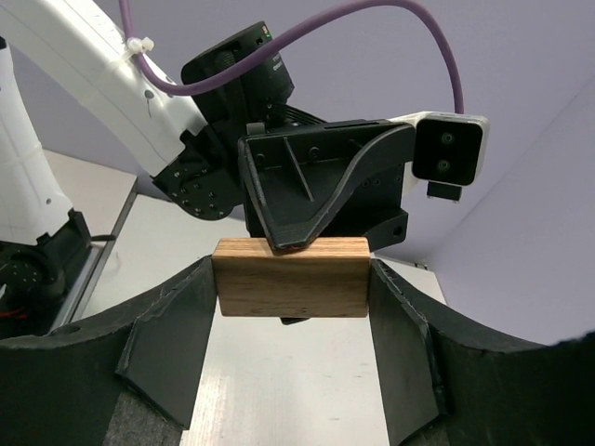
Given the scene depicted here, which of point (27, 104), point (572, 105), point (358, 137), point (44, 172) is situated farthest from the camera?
point (572, 105)

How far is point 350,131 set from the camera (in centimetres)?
20.7

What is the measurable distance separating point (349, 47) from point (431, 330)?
606mm

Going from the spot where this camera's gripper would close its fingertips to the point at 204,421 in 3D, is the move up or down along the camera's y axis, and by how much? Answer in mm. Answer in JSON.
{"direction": "down", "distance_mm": 37}

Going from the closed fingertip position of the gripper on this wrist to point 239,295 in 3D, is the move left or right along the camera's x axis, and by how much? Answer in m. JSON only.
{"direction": "left", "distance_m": 0.020}

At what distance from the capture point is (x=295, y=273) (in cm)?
13.8

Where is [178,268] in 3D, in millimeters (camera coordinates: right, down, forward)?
(-214, 80, 620)

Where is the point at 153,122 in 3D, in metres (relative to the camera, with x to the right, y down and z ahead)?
(-0.117, -0.077, 0.281)

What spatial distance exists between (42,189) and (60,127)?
351 mm

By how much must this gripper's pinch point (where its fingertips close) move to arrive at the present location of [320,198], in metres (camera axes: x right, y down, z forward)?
(0.012, -0.029, 0.019)

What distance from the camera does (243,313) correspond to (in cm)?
14.9

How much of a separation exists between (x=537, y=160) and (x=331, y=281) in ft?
2.436

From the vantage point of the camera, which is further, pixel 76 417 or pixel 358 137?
pixel 358 137

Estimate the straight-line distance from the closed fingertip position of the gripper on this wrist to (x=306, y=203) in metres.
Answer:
0.031

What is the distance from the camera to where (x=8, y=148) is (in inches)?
13.10

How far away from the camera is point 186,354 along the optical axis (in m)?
0.085

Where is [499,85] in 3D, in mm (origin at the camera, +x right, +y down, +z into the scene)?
(353, -245, 655)

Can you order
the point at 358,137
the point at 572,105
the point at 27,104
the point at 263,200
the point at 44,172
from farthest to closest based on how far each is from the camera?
the point at 572,105 → the point at 27,104 → the point at 44,172 → the point at 358,137 → the point at 263,200

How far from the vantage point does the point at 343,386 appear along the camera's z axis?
58.3cm

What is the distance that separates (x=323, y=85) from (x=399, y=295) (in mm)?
592

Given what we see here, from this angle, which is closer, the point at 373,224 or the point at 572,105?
the point at 373,224

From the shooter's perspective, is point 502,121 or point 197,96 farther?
point 502,121

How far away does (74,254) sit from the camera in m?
0.440

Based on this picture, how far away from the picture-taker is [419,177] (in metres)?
0.252

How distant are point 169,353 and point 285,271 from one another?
66 mm

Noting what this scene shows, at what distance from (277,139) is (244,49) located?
0.090m

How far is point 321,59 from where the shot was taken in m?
0.606
